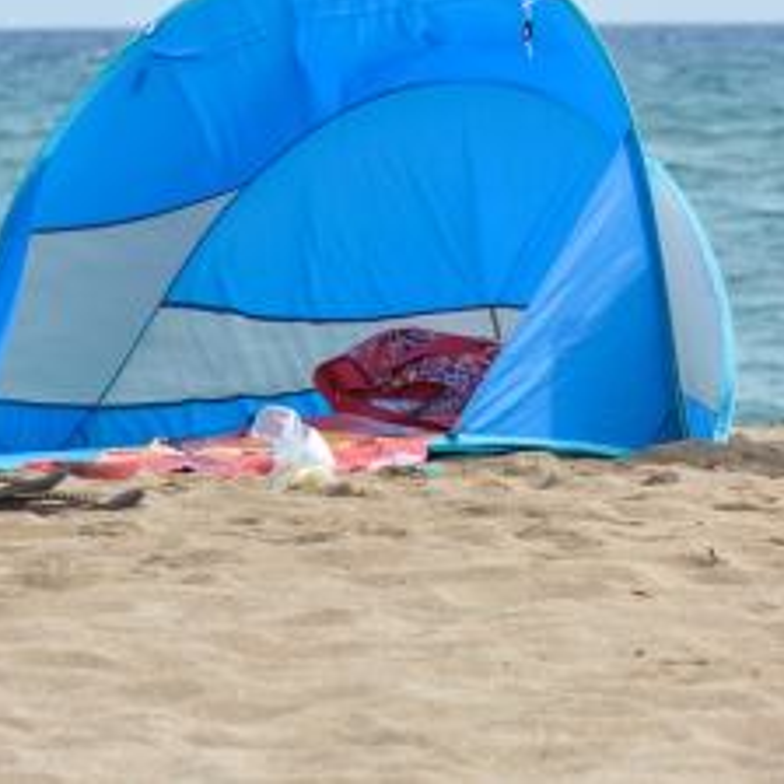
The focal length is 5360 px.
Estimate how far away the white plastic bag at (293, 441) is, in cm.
1233.1
